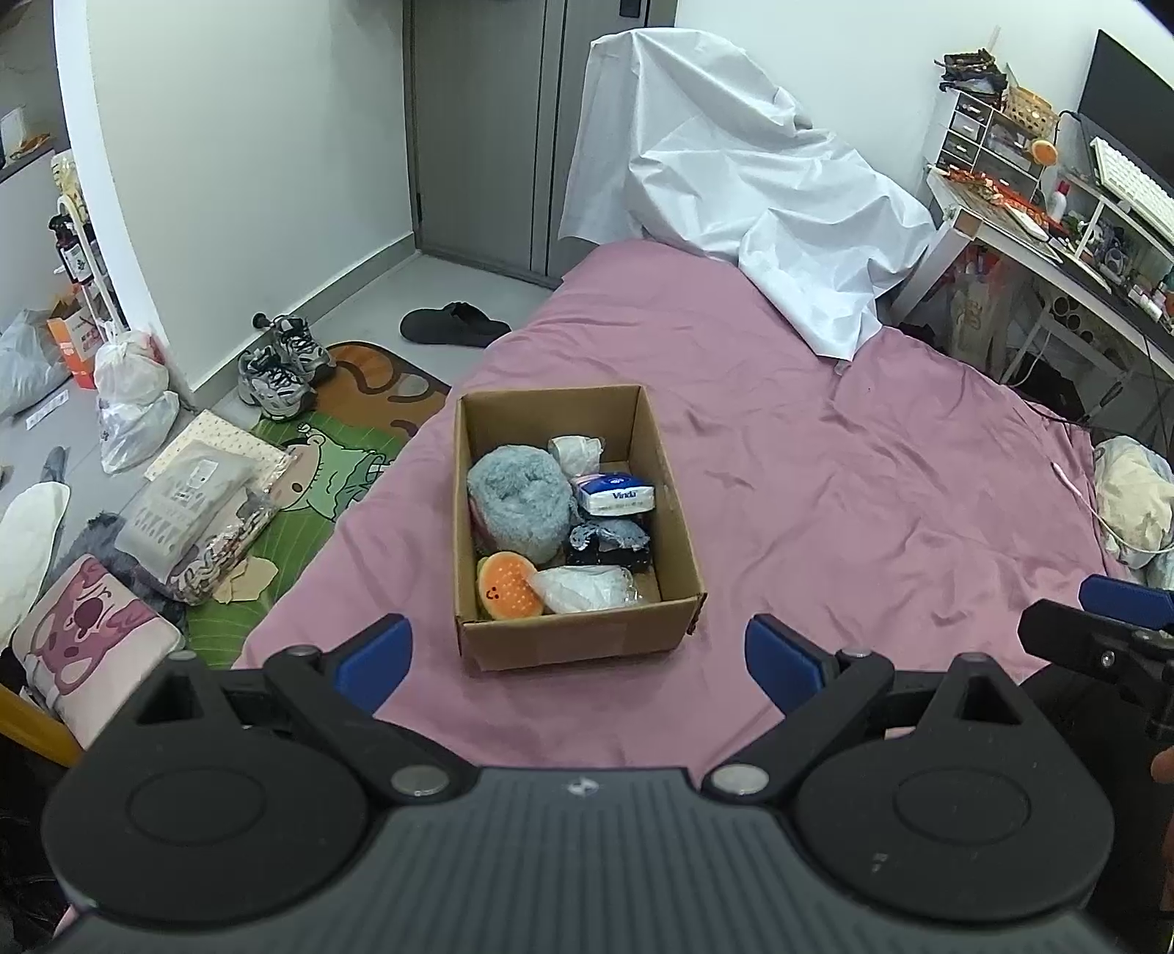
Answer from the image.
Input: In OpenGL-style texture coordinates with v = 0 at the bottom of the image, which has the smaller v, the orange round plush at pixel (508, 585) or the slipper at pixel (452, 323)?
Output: The orange round plush.
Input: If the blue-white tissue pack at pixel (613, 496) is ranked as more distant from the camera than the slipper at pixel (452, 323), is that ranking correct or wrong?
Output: Wrong.
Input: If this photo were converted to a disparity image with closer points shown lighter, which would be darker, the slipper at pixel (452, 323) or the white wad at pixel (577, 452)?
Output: The slipper.
